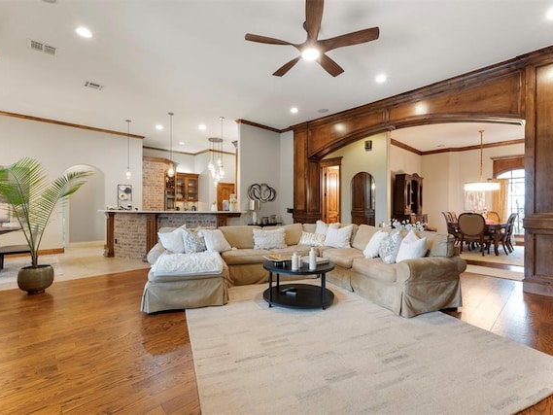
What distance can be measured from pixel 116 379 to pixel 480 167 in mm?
10457

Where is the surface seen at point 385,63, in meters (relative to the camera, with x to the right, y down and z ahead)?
(1.56, -2.05, 3.85)

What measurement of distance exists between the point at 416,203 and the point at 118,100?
835 cm

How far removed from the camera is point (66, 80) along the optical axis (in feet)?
15.7

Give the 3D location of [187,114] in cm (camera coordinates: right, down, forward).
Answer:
(-202, -213, 639)

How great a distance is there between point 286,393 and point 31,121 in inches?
330

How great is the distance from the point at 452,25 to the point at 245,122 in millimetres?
4621

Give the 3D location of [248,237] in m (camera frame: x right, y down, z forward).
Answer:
(-0.48, 0.53, 4.85)

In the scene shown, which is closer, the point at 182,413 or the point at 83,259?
the point at 182,413

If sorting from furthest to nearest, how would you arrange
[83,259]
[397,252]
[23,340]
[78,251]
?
[78,251] → [83,259] → [397,252] → [23,340]

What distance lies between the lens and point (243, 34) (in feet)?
10.9

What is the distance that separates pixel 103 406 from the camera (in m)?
1.70

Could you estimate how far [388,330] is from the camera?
8.49 feet

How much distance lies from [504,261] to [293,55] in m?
5.88

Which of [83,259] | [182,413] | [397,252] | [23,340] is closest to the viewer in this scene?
[182,413]

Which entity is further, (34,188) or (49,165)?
(49,165)

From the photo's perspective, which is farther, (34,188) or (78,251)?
(78,251)

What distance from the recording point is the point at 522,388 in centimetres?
172

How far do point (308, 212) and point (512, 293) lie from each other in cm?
418

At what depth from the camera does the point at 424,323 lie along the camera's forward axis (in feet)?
9.01

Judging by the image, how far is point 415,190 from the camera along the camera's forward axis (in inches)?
332

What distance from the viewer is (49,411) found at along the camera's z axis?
1.68 metres

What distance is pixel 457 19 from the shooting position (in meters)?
2.89
